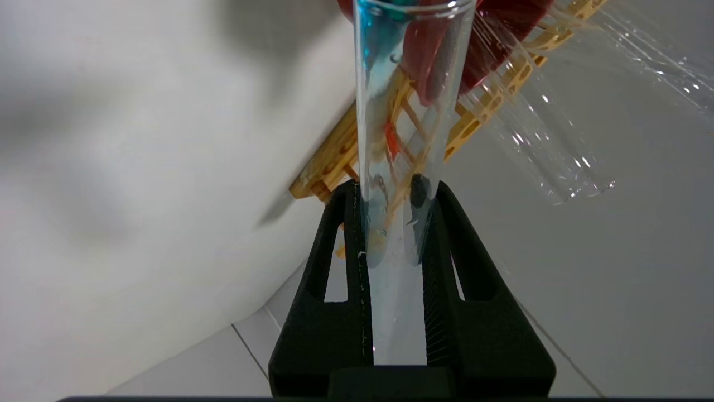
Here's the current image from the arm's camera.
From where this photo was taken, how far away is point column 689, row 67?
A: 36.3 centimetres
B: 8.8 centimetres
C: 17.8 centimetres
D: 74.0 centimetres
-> A: 36.3 centimetres
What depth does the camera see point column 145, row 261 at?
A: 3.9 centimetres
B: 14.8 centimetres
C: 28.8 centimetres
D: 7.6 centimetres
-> C: 28.8 centimetres
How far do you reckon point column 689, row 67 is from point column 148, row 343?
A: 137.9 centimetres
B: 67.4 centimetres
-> B: 67.4 centimetres
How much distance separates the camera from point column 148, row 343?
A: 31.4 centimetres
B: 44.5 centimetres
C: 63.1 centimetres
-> B: 44.5 centimetres
